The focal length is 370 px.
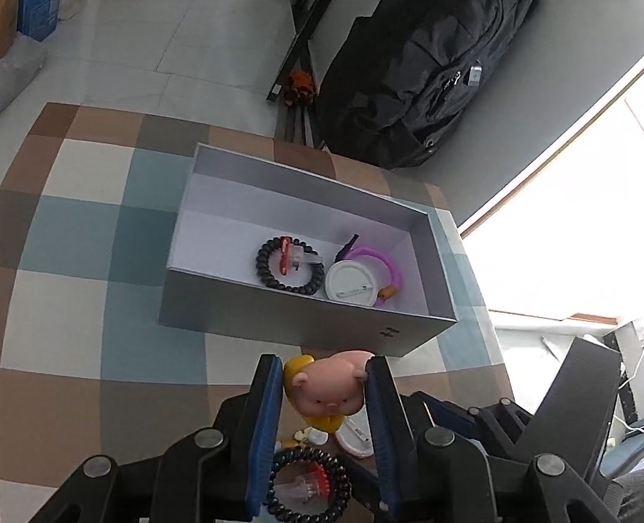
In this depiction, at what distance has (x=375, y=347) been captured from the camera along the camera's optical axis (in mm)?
256

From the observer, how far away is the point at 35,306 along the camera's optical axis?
171mm

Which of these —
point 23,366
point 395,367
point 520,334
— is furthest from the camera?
point 520,334

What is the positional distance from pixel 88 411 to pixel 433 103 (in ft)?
1.78

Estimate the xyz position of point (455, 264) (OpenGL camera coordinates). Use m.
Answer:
(0.141, -0.003, -0.375)

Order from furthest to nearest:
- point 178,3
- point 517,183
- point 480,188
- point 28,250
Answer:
point 178,3, point 480,188, point 517,183, point 28,250

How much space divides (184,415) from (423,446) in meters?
0.16

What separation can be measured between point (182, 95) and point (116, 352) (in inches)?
39.91

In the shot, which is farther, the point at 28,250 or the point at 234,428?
the point at 28,250

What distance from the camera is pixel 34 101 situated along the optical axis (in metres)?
0.71

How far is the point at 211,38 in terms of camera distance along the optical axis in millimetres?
1247

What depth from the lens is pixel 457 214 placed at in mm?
551

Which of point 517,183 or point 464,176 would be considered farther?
point 464,176

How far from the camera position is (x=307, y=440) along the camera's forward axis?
0.20 metres

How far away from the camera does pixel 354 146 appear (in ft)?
1.96

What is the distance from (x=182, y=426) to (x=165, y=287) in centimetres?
7.9

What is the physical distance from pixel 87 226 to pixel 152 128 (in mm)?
120

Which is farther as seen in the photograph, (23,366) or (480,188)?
(480,188)

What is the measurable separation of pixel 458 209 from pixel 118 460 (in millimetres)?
542

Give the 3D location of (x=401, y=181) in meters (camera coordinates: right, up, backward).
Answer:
(0.090, 0.092, -0.413)

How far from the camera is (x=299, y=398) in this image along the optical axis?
0.12 meters

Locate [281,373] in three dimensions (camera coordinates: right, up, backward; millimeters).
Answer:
(-13, -36, -115)

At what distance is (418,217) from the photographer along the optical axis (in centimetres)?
28.7
